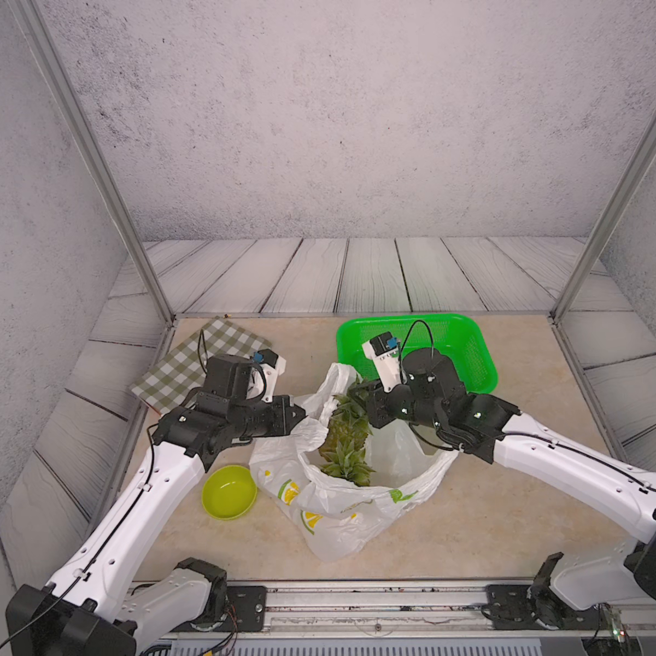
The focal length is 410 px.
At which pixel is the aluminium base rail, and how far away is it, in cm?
(511, 606), 74.4 cm
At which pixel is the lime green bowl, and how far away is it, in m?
(229, 493), 0.863 m
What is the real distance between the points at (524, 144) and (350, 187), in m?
0.39
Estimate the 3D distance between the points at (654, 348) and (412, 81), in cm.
76.0
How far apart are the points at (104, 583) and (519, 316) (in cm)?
119.5
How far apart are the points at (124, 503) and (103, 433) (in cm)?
56.9
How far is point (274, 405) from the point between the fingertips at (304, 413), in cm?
10.3
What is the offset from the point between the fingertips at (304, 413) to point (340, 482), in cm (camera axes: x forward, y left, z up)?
-8.4, -6.7, -9.9
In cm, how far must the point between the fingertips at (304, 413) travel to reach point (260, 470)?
15.2
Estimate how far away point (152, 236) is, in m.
1.07
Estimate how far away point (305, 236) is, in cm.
107.9
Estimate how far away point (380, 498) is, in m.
0.69
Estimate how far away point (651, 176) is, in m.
0.90
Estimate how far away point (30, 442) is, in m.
0.72
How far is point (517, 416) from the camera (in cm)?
54.1
